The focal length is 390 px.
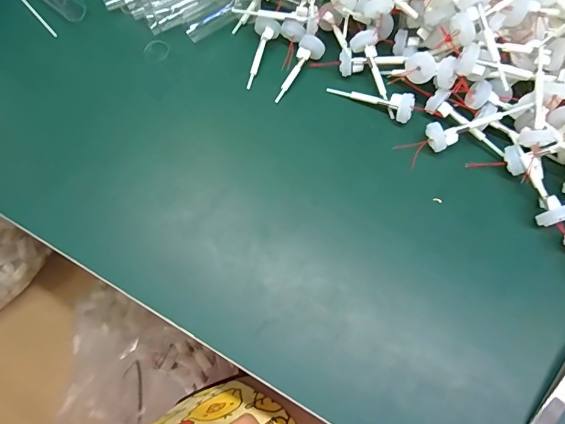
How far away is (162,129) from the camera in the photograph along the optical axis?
322mm

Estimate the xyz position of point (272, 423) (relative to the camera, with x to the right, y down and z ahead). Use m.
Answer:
(-0.010, 0.224, 0.411)

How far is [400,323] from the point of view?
24.5 cm

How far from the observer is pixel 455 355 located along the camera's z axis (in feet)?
0.779

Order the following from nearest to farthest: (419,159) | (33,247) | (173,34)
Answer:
(419,159), (173,34), (33,247)

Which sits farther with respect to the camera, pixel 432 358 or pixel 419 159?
pixel 419 159

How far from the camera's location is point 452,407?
0.746 feet

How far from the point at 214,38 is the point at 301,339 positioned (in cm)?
25.2

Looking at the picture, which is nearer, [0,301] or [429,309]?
[429,309]

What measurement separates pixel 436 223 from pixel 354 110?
106mm

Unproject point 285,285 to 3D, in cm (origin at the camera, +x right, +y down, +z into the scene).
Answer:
(0.2, 4.9, 25.6)

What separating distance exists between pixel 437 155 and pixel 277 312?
16.2cm

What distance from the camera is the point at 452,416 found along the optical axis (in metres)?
0.226

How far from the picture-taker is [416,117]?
294mm

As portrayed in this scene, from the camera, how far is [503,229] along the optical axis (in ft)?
0.858

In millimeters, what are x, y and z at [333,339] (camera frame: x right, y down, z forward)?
(33, 81, 244)

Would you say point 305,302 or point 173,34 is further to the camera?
point 173,34

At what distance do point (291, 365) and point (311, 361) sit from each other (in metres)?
0.013

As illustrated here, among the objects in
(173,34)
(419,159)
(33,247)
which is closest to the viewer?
(419,159)

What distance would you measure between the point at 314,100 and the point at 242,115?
58 millimetres

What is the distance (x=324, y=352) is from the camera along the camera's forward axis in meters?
0.243

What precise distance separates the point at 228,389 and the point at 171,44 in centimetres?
38.9

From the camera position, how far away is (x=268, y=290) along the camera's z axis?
0.841ft
